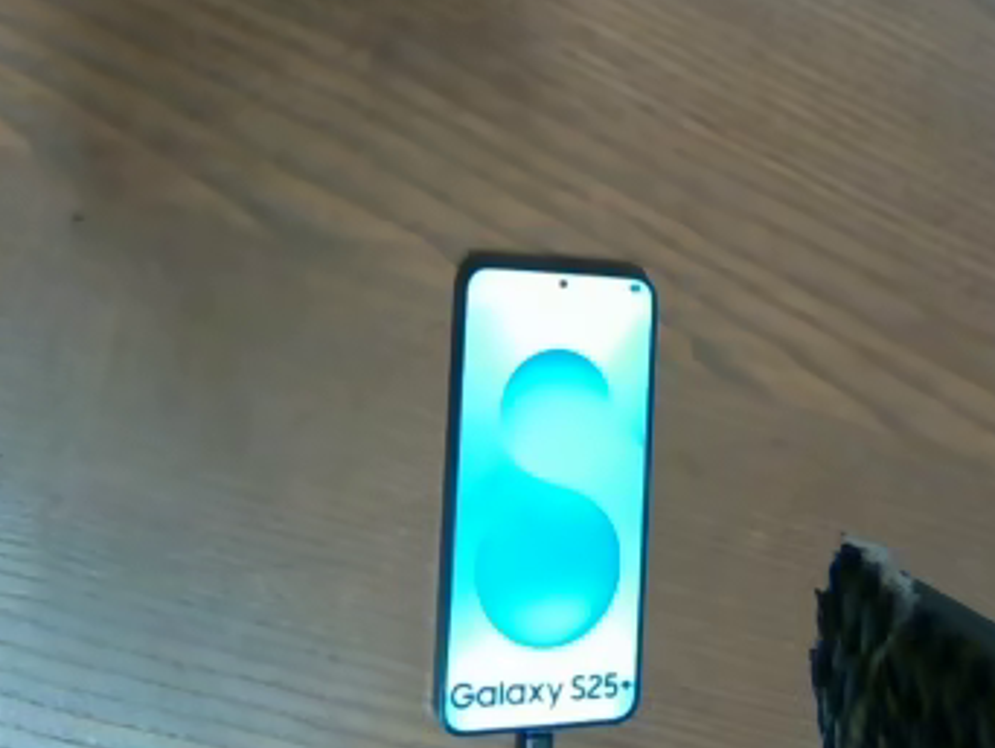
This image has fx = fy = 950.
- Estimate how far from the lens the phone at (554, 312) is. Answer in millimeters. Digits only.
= 324
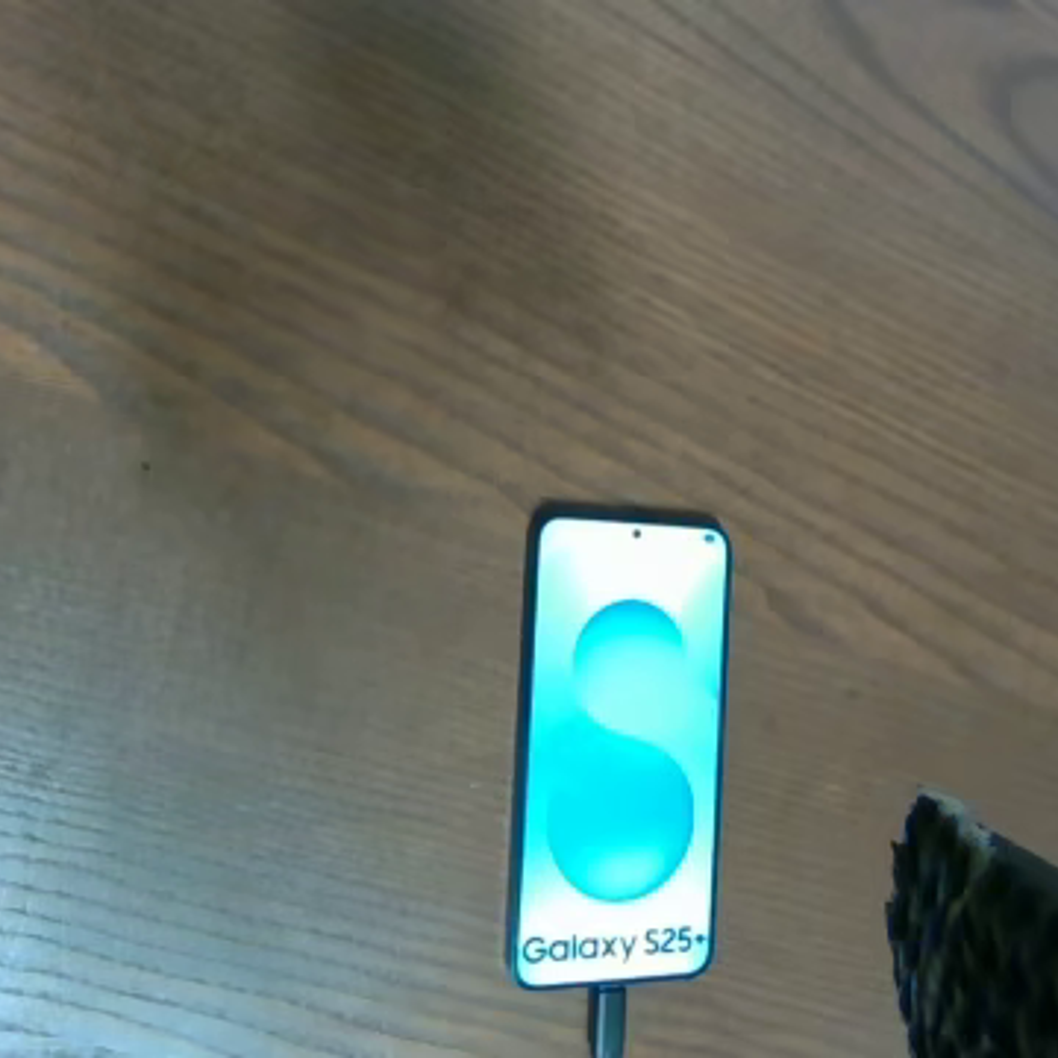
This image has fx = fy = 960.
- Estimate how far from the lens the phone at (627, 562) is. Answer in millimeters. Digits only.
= 324
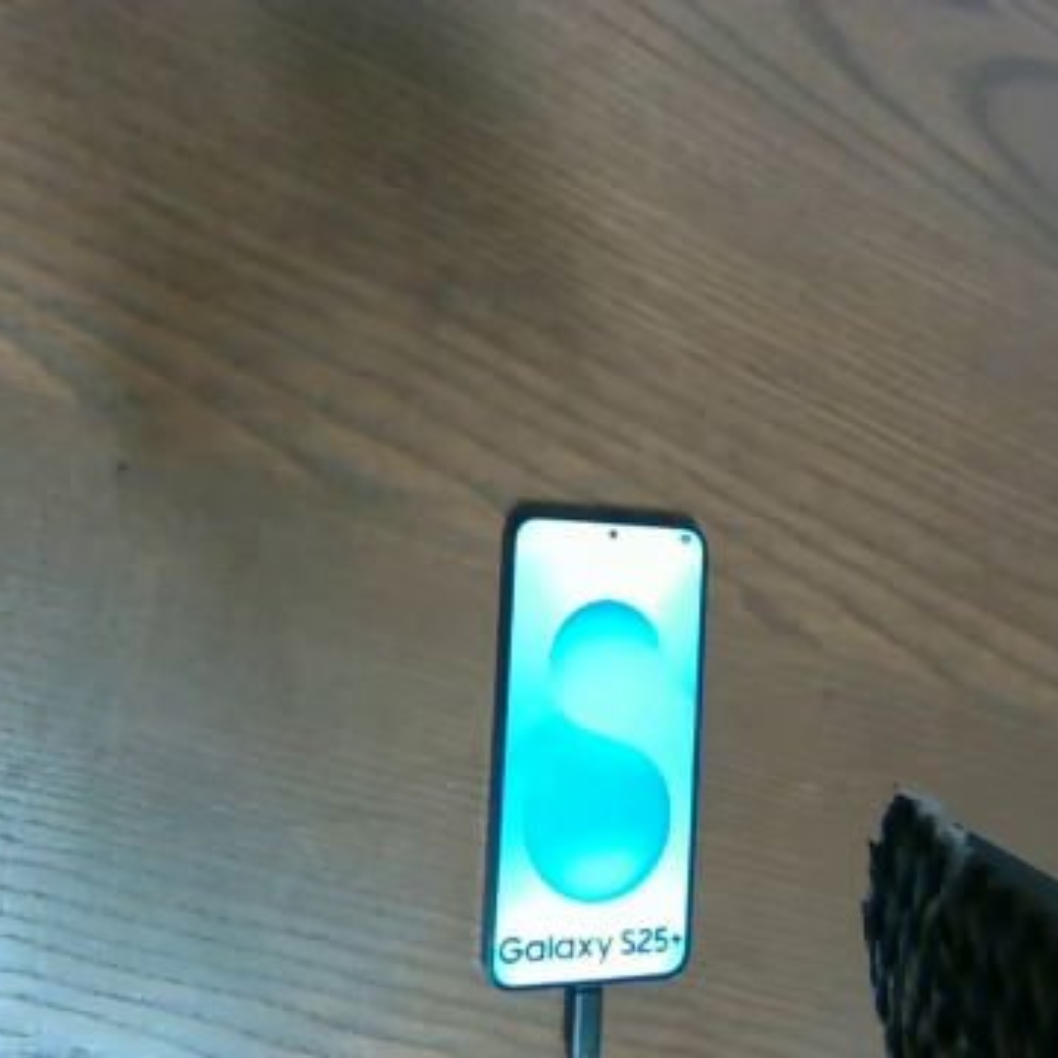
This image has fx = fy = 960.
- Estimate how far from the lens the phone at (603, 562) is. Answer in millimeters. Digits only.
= 324
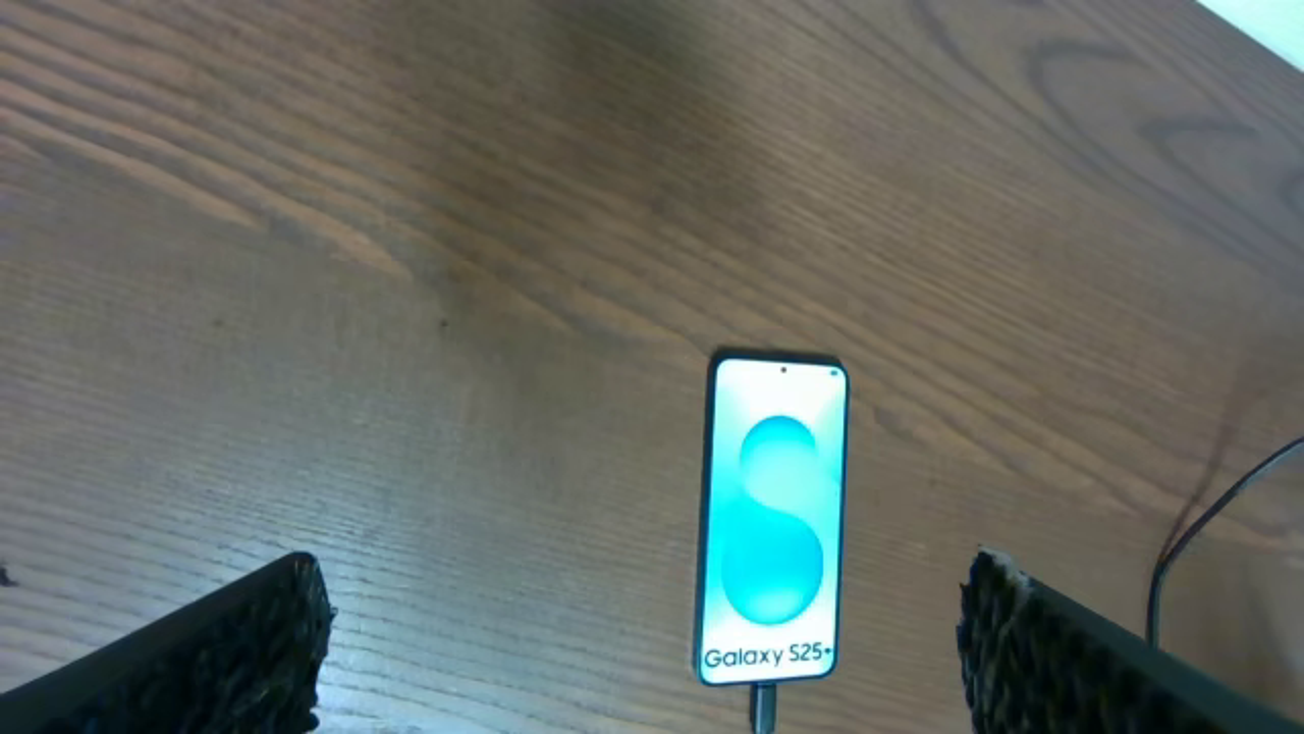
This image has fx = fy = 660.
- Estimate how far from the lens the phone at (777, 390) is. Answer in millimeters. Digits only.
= 324
